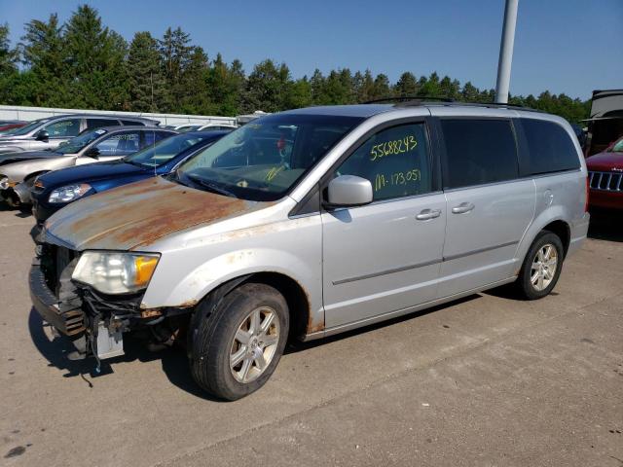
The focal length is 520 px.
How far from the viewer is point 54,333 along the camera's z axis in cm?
385

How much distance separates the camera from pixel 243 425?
2957mm

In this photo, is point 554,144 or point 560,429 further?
point 554,144

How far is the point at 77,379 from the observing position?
3.39 meters

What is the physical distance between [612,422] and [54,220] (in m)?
3.85

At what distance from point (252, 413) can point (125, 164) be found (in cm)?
483

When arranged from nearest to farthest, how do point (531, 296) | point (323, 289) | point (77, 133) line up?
point (323, 289)
point (531, 296)
point (77, 133)

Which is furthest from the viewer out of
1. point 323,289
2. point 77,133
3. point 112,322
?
point 77,133

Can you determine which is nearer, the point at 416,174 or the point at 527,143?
the point at 416,174

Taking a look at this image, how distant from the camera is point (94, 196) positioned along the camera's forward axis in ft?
13.0

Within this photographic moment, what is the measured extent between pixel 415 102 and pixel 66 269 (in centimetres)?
288

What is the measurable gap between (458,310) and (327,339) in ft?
4.87

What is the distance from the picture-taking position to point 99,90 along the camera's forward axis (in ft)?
167

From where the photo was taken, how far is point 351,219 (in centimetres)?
343

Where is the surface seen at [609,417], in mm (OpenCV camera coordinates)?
(1838, 1136, 3193)

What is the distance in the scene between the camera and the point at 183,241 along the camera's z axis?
2.88 metres

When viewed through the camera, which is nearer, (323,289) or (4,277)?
(323,289)

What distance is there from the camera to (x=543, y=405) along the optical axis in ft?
10.8

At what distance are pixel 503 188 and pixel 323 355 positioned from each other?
2.10 m

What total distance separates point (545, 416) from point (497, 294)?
2.35 meters

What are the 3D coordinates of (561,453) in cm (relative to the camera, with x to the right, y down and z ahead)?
(136, 120, 282)

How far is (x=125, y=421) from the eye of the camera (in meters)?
2.96

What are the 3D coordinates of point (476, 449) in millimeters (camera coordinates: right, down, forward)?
(901, 1177, 2830)
